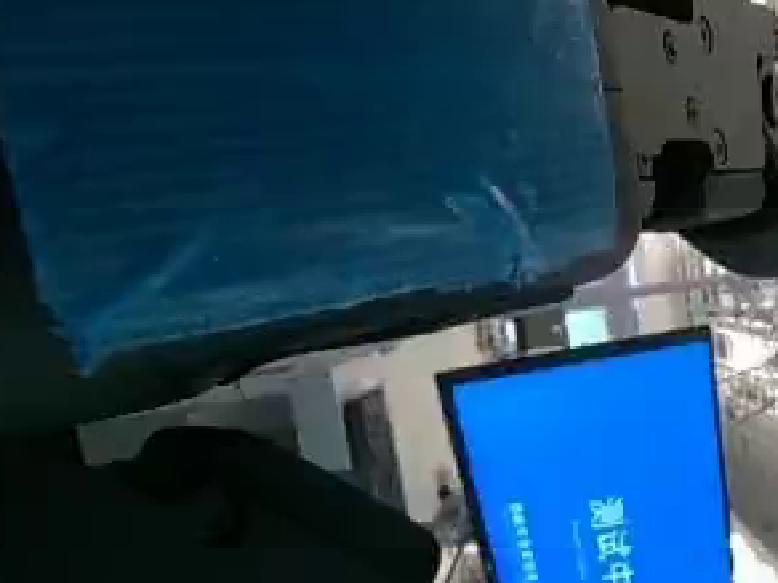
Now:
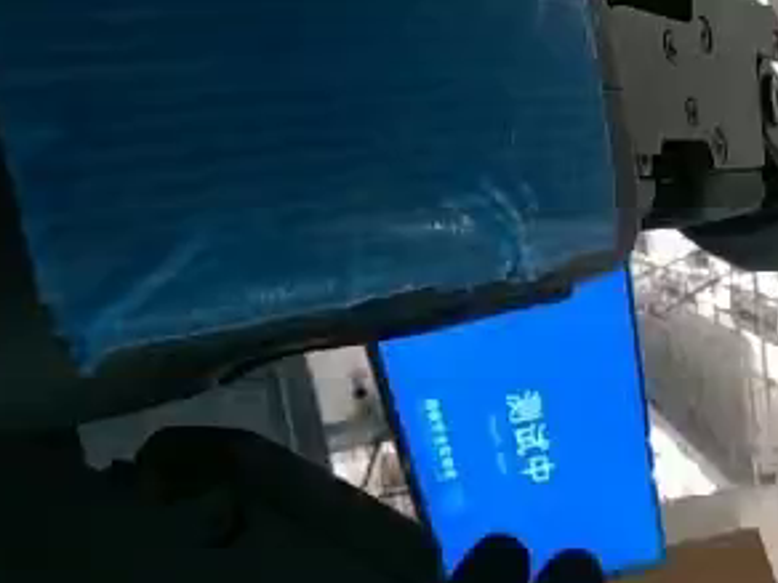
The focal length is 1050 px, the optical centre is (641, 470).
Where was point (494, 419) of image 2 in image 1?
[576, 524]
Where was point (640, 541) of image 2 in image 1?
out of view
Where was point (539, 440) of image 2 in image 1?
[620, 546]
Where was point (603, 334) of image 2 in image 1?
[687, 441]
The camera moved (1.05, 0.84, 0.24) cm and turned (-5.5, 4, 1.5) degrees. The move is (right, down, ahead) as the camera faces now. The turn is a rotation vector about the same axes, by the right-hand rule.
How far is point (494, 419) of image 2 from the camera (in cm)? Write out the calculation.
Match in image 1: (576, 524)
Lens distortion: small
Corrected for the turn = (576, 524) rotated by (5.5, -4, -1.5) degrees = (502, 426)
Parallax in x = 502 - 494 = 8 px, too small to triangulate
Depth by eye ≈ 137.2 cm
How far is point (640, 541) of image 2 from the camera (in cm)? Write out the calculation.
Match in image 1: out of view, so can't triangulate
Depth by eye ≈ 154.3 cm
